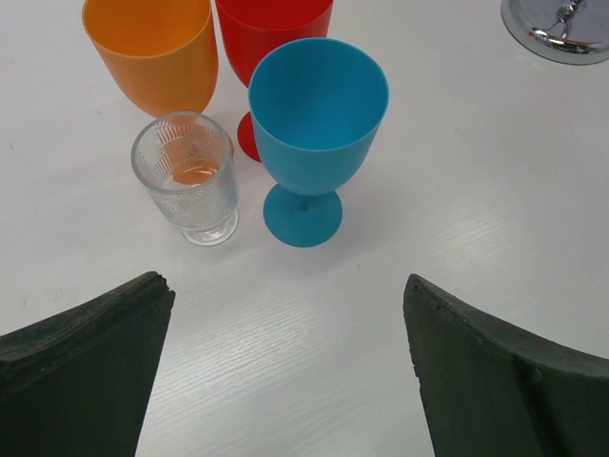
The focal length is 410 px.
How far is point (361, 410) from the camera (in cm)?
32.7
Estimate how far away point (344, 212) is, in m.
0.394
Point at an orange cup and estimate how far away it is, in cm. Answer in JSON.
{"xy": [153, 38], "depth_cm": 30.6}
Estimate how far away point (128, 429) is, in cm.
11.5
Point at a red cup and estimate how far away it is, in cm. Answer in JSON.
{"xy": [279, 18], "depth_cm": 29.9}
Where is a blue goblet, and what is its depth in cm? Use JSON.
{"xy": [318, 94], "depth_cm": 28.8}
